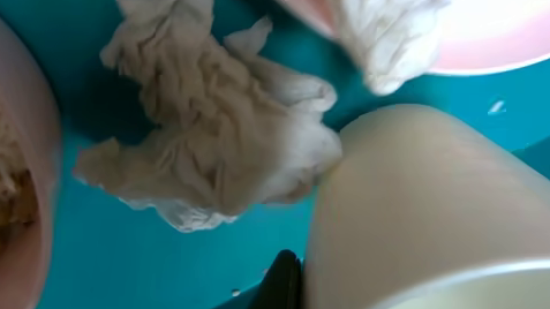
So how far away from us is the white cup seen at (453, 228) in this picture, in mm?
61 millimetres.
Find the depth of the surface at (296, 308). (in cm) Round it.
7 centimetres.
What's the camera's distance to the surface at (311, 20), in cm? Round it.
10 centimetres.
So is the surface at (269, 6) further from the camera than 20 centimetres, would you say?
No.
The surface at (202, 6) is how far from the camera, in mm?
89 millimetres.
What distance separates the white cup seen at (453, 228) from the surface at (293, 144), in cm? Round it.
5 centimetres.
